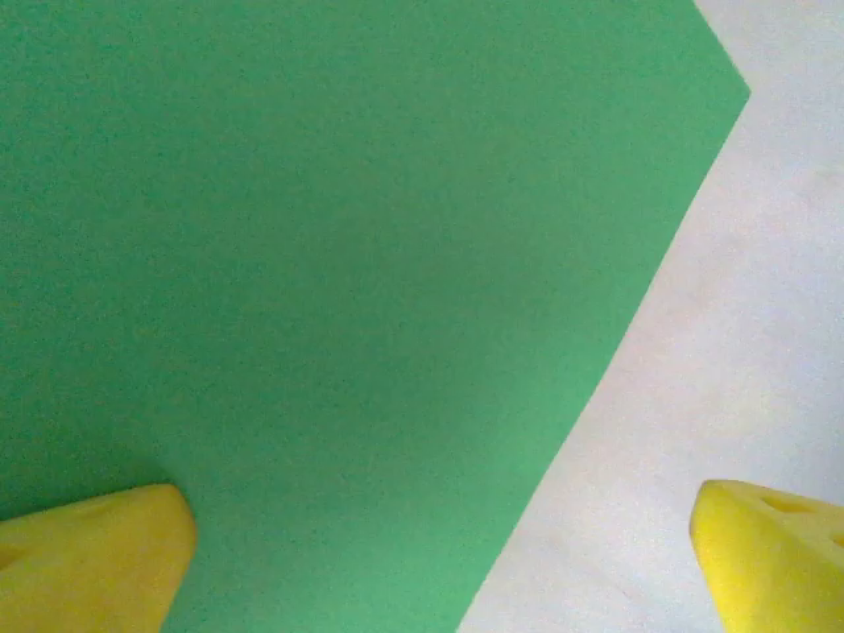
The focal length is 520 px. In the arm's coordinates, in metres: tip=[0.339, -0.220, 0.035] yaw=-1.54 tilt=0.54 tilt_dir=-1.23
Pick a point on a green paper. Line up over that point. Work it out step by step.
Green paper: pixel (332, 251)
Spot straight below the gripper: (390, 464)
Gap right in the image: about -0.010 m
Gap up in the image: about 0.045 m
Image right, in the arm's axes = (cos(yaw), sin(yaw)) = (cos(-1.54), sin(-1.54)) = (0.031, -1.000)
Image up, in the arm's axes = (-sin(yaw), cos(yaw)) = (1.000, 0.031)
Move = gap right * image right + gap up * image up = -0.010 * (0.031, -1.000) + 0.045 * (1.000, 0.031) = (0.045, 0.011) m
New position = tip + move = (0.339, -0.220) + (0.045, 0.011) = (0.384, -0.209) m
Distance to move = sqrt(0.045^2 + 0.011^2) = 0.046 m
Lined up before the move (within 0.02 m)? 0.046 >= 0.02, so no
